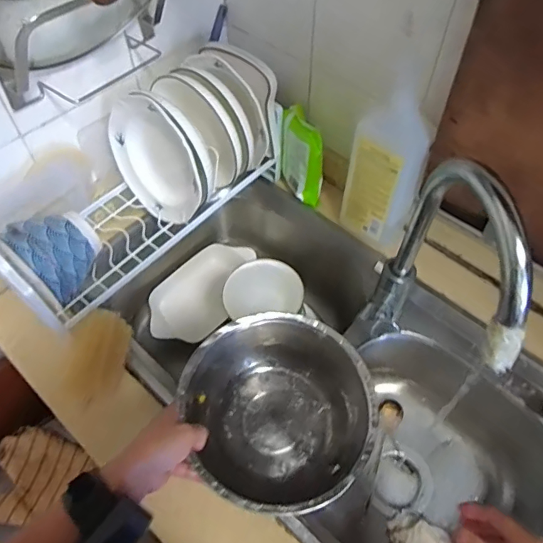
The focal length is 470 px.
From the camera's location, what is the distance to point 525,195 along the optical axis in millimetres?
565

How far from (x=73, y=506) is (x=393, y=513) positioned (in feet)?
1.579

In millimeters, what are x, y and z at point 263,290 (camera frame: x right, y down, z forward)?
(-12, 29, 719)

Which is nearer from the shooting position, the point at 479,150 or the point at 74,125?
the point at 479,150

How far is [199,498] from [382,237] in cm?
45.2

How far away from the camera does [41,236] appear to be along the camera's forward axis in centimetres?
58.2

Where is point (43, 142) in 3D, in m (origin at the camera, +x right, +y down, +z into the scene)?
(-0.327, -0.185, 0.678)

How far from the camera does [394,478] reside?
0.735 meters

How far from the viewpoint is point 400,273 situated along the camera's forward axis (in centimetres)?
62.8

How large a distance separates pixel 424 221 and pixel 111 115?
478 mm

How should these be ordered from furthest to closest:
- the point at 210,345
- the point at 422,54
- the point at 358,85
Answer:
the point at 358,85
the point at 422,54
the point at 210,345

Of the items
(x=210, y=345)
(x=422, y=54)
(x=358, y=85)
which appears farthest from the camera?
(x=358, y=85)

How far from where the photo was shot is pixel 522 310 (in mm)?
381

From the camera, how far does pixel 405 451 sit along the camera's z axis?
752 mm

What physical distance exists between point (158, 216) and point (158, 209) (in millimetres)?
12

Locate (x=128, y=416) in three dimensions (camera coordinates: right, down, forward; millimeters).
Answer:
(-192, 194, 634)

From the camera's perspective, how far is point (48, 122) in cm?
66.9

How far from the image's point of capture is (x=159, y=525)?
550 mm

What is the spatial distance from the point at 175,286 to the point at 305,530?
0.509m

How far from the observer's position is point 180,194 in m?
0.729

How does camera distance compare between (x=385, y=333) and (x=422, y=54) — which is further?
(x=385, y=333)

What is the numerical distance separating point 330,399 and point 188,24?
0.618 m

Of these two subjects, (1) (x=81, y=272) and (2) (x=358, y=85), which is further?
(2) (x=358, y=85)
